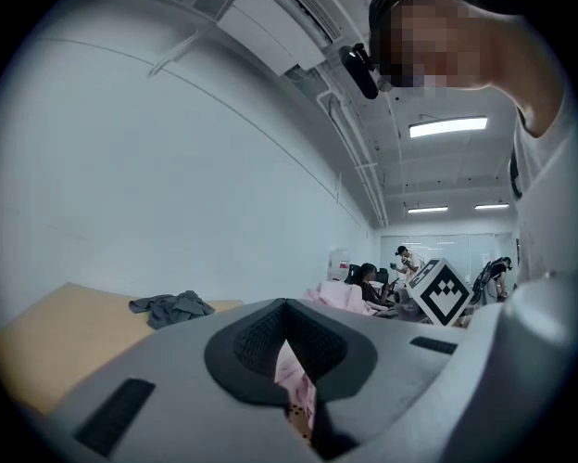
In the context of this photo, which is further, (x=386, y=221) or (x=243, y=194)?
(x=386, y=221)

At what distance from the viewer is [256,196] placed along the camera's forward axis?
110.2cm

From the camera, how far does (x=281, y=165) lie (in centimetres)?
132.3

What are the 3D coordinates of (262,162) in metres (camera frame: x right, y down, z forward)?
(-0.232, -0.605, 1.145)

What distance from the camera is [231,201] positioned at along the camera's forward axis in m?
0.94

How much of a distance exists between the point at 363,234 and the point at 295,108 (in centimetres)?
359.5

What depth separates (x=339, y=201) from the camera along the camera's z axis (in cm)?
245.1

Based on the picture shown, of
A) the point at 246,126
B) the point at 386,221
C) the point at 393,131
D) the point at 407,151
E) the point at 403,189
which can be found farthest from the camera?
the point at 386,221

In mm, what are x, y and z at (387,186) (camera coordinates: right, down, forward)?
(3349, -1505, 4063)

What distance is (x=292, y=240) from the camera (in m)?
1.43

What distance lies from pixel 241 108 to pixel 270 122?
0.36 metres

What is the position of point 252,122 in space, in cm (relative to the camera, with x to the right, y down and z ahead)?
(-32.7, -97.5, 104.6)

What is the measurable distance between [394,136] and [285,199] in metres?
3.08

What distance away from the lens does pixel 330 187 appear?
2.17m

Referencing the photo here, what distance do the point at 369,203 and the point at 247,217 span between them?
4.54 m

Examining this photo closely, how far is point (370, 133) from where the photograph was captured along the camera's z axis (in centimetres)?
243.4

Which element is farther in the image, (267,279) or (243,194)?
(267,279)

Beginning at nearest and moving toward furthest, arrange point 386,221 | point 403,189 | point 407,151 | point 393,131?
point 393,131 → point 407,151 → point 403,189 → point 386,221

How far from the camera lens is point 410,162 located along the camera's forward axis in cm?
283.6

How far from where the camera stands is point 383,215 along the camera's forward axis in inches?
166.23

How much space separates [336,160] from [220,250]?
2.61 m

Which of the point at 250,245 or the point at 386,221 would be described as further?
the point at 386,221

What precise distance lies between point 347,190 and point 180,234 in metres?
3.01
